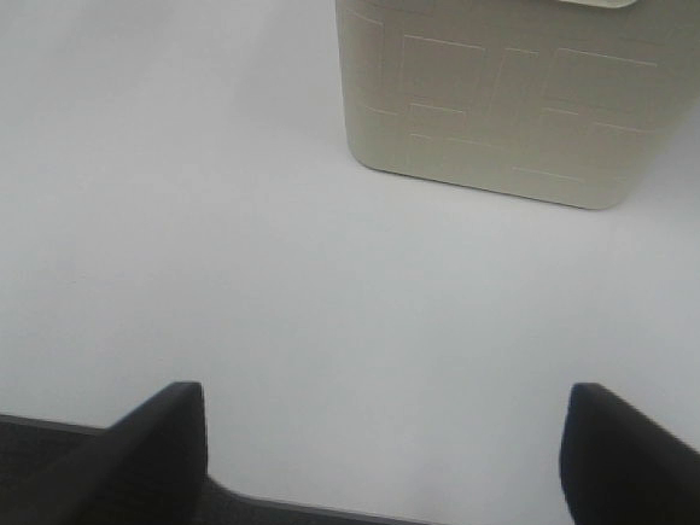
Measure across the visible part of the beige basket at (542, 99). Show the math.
True size ≈ 22.3 cm
Edge pixels: (345, 104), (689, 104)
Apparent size = 689 - 345 = 344 px
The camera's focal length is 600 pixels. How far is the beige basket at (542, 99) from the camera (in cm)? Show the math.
Depth = focal length · true size / apparent size = 600 · 22.3 / 344 = 38.9 cm
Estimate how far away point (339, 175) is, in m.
0.485
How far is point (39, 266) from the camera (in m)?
0.417
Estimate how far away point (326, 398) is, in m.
0.372
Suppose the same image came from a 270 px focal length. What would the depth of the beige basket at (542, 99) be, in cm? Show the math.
Depth = focal length · true size / apparent size = 270 · 22.3 / 344 = 17.5 cm
